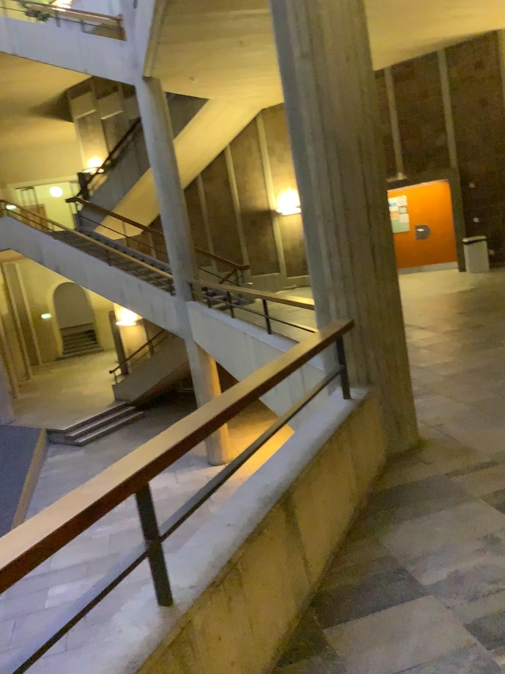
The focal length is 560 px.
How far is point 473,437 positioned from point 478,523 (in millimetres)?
1055

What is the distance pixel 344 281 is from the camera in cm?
328

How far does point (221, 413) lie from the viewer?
1.93 m

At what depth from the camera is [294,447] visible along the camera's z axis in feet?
8.51

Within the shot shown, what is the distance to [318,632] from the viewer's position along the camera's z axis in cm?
208

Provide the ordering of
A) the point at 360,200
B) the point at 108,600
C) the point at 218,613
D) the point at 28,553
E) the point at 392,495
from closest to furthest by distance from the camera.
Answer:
the point at 28,553 < the point at 108,600 < the point at 218,613 < the point at 392,495 < the point at 360,200

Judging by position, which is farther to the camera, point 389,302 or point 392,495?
point 389,302

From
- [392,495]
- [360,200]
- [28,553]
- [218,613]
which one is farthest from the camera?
[360,200]

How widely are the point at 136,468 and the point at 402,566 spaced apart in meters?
1.43

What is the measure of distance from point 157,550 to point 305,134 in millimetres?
2431

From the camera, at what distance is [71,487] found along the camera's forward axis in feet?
7.65

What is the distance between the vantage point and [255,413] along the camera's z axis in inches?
91.3

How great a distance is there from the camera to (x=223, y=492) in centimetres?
223

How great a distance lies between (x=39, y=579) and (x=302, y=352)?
1.54 metres

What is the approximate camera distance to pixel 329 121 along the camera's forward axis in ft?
10.2

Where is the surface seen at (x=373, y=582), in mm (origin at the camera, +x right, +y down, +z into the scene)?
(502, 1035, 2297)

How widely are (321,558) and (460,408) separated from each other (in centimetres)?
208

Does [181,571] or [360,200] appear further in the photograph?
[360,200]

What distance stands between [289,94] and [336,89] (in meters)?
0.27

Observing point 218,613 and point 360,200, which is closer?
point 218,613

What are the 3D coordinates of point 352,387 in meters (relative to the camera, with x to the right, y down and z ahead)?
(0.60, 0.34, 3.32)

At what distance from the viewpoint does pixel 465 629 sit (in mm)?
1955

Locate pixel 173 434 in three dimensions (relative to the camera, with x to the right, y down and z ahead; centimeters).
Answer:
(-24, 32, 170)
